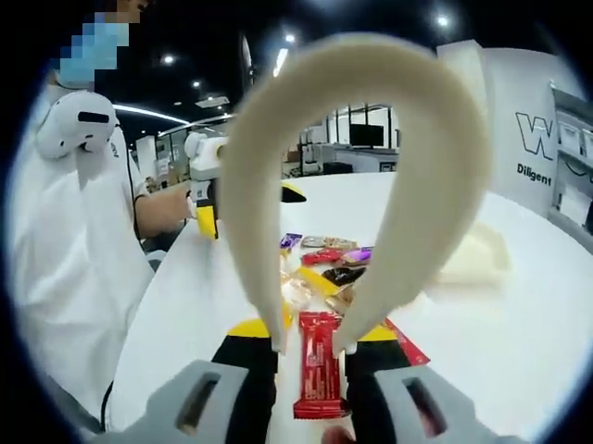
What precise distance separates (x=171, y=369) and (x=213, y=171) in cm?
25.7

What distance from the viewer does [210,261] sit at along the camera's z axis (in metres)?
0.261

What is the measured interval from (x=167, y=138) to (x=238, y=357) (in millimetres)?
6476

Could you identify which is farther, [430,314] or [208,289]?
[208,289]

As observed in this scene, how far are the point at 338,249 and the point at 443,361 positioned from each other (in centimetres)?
18.7

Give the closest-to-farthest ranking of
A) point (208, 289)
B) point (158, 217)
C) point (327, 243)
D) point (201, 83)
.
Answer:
point (208, 289) < point (327, 243) < point (158, 217) < point (201, 83)

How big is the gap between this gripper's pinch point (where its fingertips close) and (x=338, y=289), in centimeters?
6.6

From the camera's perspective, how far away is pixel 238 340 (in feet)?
0.252

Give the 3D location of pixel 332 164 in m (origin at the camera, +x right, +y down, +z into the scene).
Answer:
(0.366, -1.011, 2.750)

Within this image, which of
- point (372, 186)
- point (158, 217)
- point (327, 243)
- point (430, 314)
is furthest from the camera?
point (372, 186)

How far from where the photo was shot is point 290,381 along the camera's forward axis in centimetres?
11.3

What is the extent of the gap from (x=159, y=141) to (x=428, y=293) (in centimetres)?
664.0

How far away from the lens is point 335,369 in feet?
0.353

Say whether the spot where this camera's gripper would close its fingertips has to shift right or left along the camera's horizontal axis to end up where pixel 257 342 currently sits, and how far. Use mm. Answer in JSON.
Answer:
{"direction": "left", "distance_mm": 34}

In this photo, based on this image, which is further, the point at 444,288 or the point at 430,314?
the point at 444,288

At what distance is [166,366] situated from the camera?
108mm

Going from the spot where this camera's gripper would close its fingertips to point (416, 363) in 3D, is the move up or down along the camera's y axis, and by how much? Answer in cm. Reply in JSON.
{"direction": "down", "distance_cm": 3.9}

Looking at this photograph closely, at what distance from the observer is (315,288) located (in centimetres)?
18.8

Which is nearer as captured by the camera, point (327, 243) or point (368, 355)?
point (368, 355)

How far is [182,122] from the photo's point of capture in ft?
13.597

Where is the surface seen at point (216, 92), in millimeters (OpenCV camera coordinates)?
(-2271, -3509, 3530)

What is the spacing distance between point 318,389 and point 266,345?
0.061 m

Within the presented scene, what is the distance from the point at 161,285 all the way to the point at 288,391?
0.220 meters

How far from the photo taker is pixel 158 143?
4132mm

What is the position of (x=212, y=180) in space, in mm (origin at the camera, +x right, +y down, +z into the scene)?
(-143, -78, 263)

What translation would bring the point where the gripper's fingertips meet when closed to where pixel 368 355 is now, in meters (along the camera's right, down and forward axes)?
(0.015, -0.002, -0.059)

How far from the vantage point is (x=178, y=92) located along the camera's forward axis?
2762mm
